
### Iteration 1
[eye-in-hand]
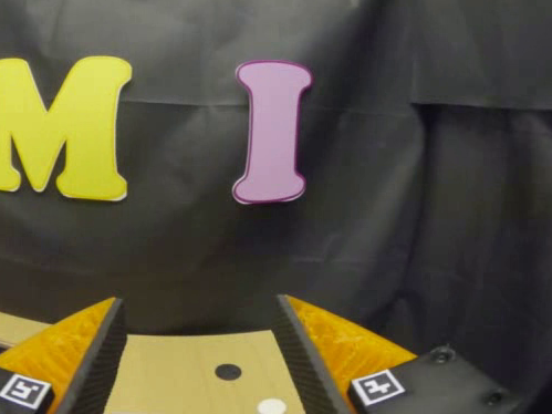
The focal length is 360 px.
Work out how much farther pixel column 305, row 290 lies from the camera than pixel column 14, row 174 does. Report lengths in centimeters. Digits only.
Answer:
25.8
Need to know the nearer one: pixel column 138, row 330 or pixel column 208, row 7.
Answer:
pixel column 208, row 7
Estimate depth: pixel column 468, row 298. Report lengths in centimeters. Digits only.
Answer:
78.6

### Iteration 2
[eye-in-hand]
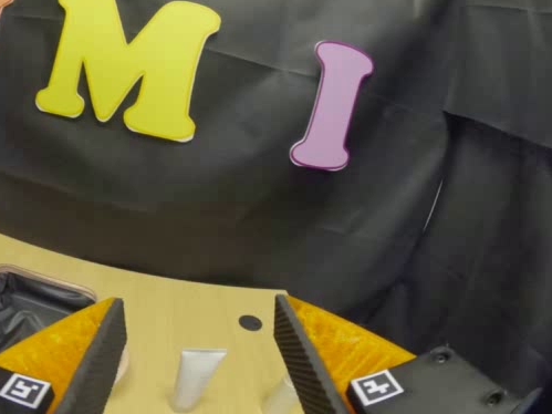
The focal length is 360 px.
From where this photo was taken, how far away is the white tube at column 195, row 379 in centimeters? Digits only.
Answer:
40.8

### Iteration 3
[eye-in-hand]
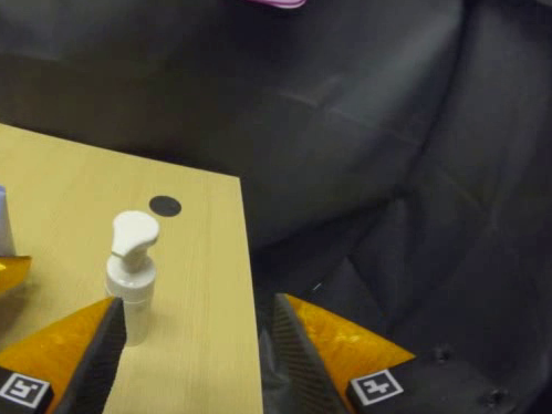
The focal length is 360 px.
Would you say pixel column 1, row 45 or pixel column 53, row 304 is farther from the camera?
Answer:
pixel column 1, row 45
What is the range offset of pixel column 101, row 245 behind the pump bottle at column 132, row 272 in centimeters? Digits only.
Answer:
19.2
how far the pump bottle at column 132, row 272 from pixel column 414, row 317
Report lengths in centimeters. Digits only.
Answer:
70.1
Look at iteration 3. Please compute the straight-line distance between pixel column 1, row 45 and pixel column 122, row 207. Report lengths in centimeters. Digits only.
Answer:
45.5

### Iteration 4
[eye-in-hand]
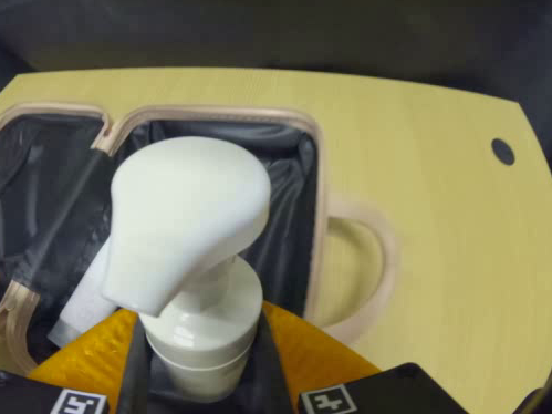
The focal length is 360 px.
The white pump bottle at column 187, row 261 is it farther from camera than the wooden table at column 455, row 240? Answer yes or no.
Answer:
No.
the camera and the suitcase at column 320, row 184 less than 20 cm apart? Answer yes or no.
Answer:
No.

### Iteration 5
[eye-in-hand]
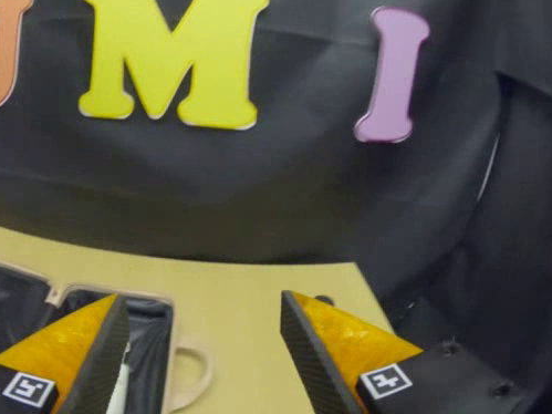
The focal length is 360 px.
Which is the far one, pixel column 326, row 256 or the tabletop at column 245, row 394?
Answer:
pixel column 326, row 256

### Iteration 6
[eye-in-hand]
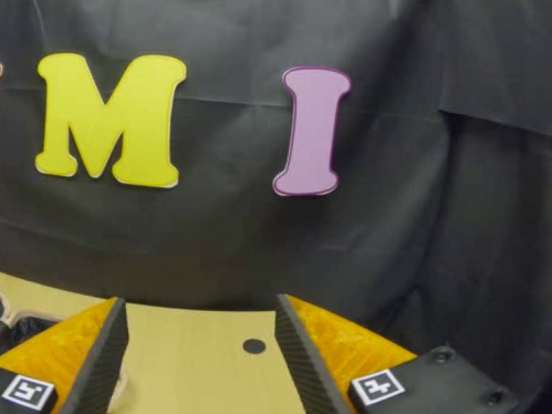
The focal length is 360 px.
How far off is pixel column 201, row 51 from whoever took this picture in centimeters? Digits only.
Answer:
66.7
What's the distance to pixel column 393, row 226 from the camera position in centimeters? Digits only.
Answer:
90.7
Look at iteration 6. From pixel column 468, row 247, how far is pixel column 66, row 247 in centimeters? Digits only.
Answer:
106.5
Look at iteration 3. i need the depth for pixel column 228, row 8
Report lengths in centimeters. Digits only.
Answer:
48.2
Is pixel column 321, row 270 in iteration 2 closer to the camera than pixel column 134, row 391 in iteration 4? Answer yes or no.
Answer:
No.
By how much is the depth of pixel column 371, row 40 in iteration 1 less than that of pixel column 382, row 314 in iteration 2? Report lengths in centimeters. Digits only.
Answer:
32.9
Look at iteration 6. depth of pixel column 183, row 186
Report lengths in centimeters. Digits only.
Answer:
74.0
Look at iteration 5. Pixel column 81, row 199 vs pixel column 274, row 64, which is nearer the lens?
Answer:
pixel column 274, row 64
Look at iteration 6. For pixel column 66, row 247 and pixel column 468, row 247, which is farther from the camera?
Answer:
pixel column 468, row 247
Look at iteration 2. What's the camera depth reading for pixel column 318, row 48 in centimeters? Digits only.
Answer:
67.6
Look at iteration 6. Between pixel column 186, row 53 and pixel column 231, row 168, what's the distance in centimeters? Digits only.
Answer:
30.4
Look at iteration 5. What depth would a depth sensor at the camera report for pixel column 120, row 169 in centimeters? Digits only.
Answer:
67.0
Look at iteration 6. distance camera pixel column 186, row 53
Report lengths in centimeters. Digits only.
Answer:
66.2
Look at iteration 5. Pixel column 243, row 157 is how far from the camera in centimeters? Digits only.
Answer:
68.7
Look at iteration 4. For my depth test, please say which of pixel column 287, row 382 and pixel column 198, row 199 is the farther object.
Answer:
pixel column 287, row 382
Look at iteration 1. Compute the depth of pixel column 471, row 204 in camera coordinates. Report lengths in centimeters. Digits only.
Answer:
78.6
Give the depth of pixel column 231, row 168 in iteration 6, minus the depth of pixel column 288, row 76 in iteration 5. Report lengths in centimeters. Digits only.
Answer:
11.6
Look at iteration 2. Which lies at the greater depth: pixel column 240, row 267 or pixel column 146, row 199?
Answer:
pixel column 240, row 267
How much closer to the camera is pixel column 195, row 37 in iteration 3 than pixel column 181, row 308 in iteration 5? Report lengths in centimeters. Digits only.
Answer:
16.8
